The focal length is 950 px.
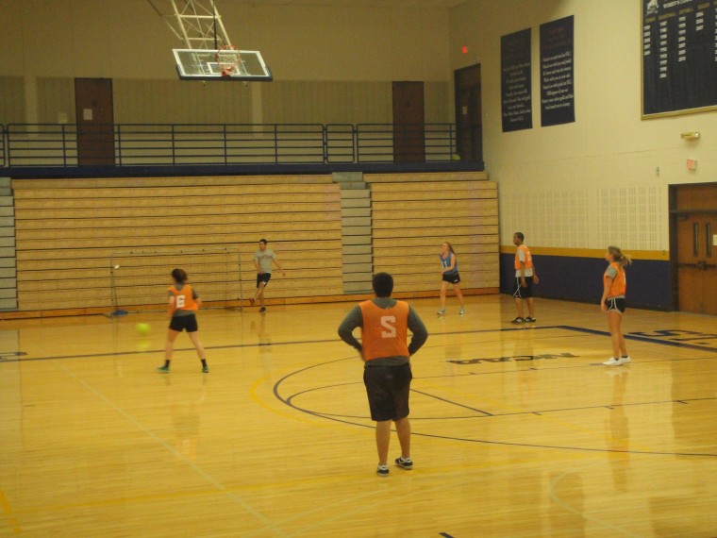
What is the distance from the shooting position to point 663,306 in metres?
21.2

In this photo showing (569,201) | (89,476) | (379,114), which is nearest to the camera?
(89,476)

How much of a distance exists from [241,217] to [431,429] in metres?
16.3

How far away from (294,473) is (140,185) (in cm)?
1774

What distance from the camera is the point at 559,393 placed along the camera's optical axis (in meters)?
12.1

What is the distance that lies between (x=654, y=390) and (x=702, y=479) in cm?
419

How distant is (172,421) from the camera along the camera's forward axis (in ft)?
35.8

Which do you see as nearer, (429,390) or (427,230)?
(429,390)

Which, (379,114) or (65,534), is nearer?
(65,534)

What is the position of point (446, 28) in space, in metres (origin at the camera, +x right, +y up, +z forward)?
(2.73, 7.42, 29.45)

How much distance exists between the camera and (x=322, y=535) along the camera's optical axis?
673cm

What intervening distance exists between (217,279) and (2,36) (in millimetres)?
8983

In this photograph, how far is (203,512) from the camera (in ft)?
24.2

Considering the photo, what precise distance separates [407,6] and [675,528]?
24.1 metres

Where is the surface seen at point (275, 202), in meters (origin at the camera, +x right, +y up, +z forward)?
(-2.26, 1.80, 25.81)

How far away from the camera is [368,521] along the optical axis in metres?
7.04

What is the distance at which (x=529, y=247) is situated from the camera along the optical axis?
26.0 metres

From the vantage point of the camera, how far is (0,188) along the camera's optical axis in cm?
2391

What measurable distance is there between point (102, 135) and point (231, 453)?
19.5 m

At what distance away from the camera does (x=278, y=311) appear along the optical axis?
78.3ft

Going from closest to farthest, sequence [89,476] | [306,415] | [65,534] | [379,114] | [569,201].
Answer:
[65,534] → [89,476] → [306,415] → [569,201] → [379,114]

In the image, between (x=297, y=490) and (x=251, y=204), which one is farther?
(x=251, y=204)

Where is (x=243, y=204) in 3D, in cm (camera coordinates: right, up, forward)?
(-309, 174, 2566)
